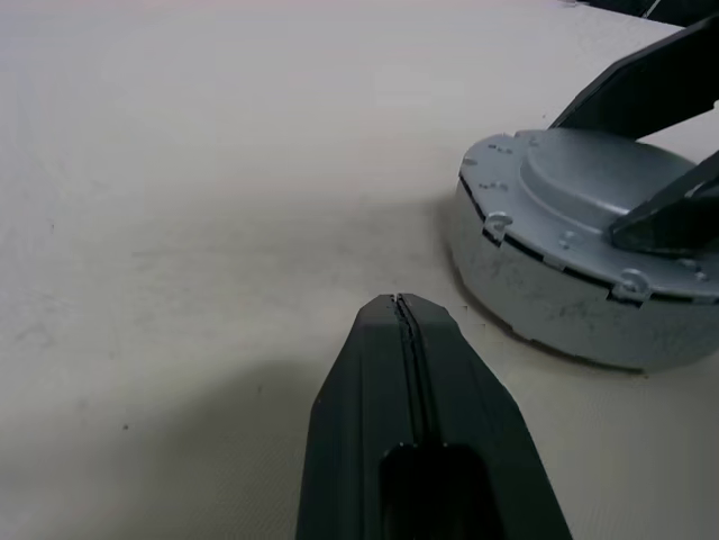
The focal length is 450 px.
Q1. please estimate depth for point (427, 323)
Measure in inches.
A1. I'd say 3.0 in.

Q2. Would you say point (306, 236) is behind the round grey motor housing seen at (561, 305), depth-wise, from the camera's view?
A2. Yep

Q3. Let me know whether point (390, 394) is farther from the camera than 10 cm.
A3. Nope

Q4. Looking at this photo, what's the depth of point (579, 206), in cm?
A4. 11.8 cm or so.

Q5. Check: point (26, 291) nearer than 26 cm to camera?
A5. Yep

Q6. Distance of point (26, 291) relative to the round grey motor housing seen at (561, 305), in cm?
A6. Estimated: 15.5 cm.

